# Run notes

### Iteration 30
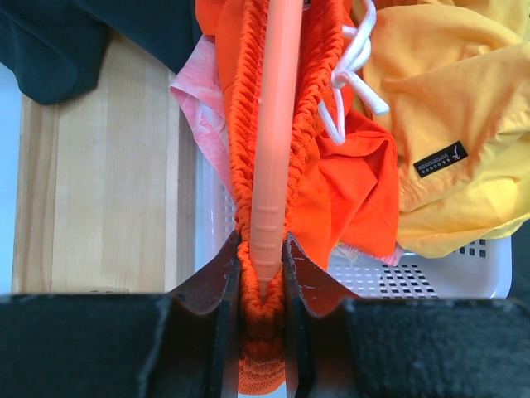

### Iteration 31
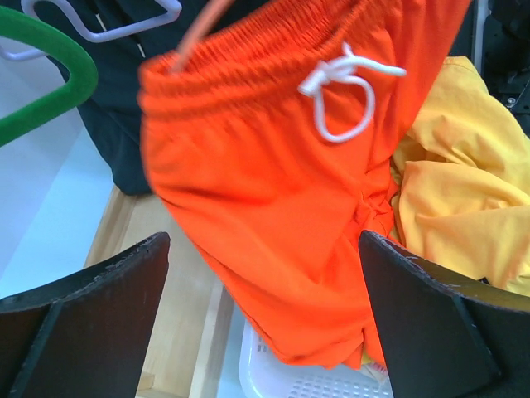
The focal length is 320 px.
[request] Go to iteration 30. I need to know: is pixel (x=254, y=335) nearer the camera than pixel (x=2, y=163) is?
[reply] yes
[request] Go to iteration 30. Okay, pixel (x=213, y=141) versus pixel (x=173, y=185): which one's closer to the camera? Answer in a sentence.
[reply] Of pixel (x=213, y=141) and pixel (x=173, y=185), nearest the camera position is pixel (x=213, y=141).
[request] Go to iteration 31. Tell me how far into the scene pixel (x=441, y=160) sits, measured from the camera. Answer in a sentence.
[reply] From the look of it, pixel (x=441, y=160) is 13.6 inches from the camera.
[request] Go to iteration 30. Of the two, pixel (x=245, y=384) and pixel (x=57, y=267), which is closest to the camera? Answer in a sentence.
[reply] Comparing pixel (x=245, y=384) with pixel (x=57, y=267), the nearer to the camera is pixel (x=245, y=384).
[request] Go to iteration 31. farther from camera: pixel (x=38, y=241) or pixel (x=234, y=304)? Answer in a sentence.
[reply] Between pixel (x=234, y=304) and pixel (x=38, y=241), the one that lies farther from the camera is pixel (x=38, y=241).
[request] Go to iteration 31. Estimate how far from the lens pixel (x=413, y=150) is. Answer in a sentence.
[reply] The depth of pixel (x=413, y=150) is 14.9 inches.
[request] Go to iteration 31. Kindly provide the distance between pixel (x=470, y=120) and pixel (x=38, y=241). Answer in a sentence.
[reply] The estimated distance from pixel (x=38, y=241) to pixel (x=470, y=120) is 28.3 inches.
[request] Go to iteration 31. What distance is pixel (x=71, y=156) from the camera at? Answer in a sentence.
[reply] Measured from the camera, pixel (x=71, y=156) is 26.8 inches away.
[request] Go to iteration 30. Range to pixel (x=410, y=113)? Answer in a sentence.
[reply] The camera sees pixel (x=410, y=113) at a depth of 11.0 inches.
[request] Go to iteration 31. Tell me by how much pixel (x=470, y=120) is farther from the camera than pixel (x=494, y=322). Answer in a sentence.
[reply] Along the optical axis, pixel (x=470, y=120) is offset behind pixel (x=494, y=322) by 10.5 inches.
